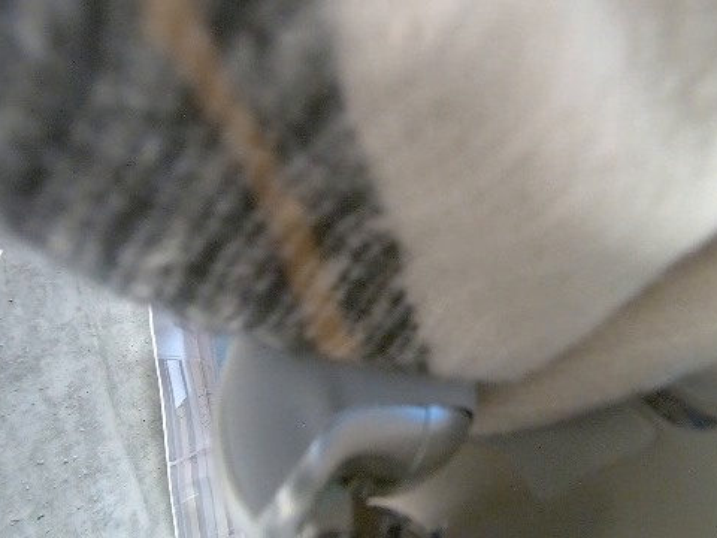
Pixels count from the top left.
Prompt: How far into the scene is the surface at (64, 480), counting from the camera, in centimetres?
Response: 73.5 centimetres

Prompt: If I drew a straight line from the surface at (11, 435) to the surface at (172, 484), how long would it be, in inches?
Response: 13.4 inches

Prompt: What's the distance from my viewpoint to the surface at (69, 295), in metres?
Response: 0.824 metres

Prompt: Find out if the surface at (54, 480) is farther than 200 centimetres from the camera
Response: No

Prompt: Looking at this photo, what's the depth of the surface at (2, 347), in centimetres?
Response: 70.5 centimetres

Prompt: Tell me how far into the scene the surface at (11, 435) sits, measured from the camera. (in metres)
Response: 0.683 metres

